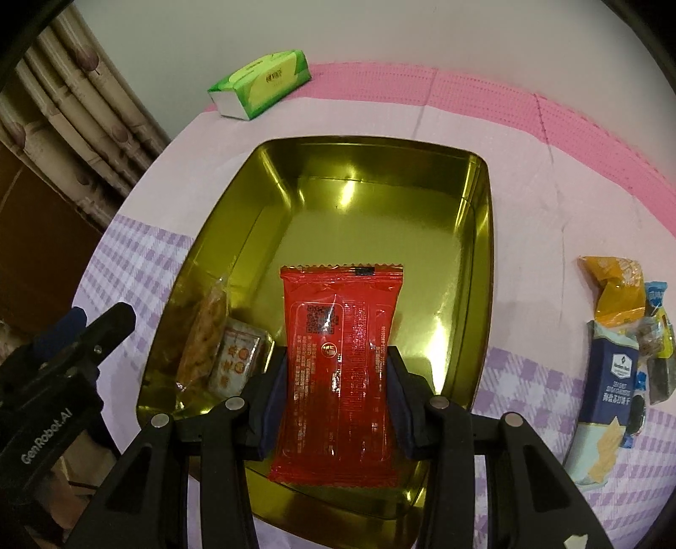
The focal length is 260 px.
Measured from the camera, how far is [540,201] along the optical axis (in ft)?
0.57

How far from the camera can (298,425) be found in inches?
4.03

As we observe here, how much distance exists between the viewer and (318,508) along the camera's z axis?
5.14 inches

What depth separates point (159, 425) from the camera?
6.5 centimetres

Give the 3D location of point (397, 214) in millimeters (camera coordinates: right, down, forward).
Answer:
(47, -56, 193)

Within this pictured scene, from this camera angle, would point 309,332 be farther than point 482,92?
No

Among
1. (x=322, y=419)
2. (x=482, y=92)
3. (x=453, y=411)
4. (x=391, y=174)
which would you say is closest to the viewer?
(x=453, y=411)

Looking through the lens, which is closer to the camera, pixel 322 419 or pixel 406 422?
pixel 406 422

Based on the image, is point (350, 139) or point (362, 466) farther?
point (350, 139)

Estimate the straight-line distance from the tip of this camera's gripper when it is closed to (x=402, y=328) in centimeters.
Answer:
5.5

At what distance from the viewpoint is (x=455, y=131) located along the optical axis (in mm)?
219

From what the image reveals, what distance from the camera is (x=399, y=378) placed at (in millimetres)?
95

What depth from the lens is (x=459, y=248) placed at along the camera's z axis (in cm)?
17.3

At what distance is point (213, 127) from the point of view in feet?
1.07

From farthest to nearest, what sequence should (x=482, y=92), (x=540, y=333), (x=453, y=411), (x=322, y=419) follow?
(x=482, y=92) → (x=540, y=333) → (x=322, y=419) → (x=453, y=411)

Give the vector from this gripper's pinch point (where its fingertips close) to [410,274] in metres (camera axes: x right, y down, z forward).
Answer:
(0.050, -0.045, 0.046)

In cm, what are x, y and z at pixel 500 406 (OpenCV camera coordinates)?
(10.6, 7.7, 13.1)

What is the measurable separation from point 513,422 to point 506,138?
0.28m

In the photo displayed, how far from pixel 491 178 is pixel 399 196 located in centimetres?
9.3

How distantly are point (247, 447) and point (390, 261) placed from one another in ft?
0.49

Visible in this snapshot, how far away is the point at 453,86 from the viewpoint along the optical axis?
251 mm

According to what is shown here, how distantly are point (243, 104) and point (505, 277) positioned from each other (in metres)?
0.36

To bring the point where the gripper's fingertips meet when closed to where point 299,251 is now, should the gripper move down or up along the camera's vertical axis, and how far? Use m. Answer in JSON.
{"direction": "up", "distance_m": 0.064}

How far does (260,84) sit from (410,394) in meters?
0.38

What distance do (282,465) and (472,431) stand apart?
81mm

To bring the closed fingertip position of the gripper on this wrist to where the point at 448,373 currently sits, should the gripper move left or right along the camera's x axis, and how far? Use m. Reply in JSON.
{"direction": "right", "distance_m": 0.069}

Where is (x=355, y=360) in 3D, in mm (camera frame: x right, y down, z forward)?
(8, 33, 112)
